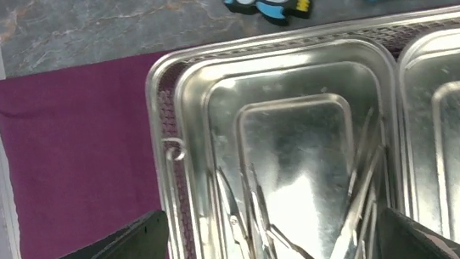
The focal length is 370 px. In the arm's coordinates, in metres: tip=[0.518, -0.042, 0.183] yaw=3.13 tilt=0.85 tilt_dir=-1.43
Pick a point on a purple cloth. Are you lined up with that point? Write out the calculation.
Purple cloth: pixel (71, 114)
Going straight down, the gripper lands at: (307, 184)
Offset right in the picture ≈ -0.219 m
Offset up in the picture ≈ 0.064 m
Picture right, in the arm's axes = (cos(yaw), sin(yaw)) = (cos(3.13), sin(3.13)) = (-1.000, 0.012)
Picture up, in the arm's axes = (-sin(yaw), cos(yaw)) = (-0.012, -1.000)
Move = offset right · picture right + offset up · picture up = -0.219 · (-1.000, 0.012) + 0.064 · (-0.012, -1.000) = (0.218, -0.067) m
Goal = tip + move = (0.518, -0.042) + (0.218, -0.067) = (0.736, -0.109) m
Length of the move = √(0.218² + (-0.067)²) = 0.228 m
Lined up (within 0.02 m)? 0.228 ≥ 0.02, so no
